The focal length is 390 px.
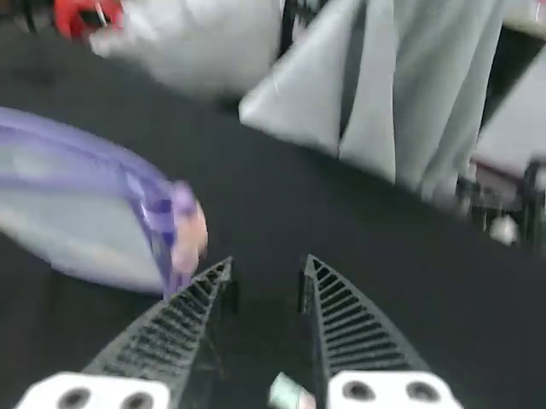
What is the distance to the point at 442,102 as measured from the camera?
1.823 ft

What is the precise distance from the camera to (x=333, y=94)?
0.488 meters

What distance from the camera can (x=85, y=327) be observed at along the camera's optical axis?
1.051 ft

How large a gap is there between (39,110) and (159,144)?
0.532 feet

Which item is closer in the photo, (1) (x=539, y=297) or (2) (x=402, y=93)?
(1) (x=539, y=297)

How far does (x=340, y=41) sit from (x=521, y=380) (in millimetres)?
394

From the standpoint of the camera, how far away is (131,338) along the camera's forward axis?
0.089m

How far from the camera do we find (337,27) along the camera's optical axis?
452 millimetres

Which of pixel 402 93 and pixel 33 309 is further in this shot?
pixel 402 93

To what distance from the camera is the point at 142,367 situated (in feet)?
0.265

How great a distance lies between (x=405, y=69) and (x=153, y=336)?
1.778 ft

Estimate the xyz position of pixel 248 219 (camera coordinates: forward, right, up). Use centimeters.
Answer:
(41.5, -2.1, -2.1)

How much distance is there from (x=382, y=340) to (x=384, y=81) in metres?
0.419

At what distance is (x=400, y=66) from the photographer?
0.536 meters

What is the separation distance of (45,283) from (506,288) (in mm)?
447

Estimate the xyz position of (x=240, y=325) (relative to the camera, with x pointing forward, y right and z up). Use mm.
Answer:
(341, -25, -111)

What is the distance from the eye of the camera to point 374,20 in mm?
440

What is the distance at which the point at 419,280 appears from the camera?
1.295 ft

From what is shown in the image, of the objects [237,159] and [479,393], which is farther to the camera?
[237,159]

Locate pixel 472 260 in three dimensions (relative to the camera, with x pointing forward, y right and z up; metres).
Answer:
(0.419, 0.220, -0.065)

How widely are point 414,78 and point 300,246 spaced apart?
1.039 feet
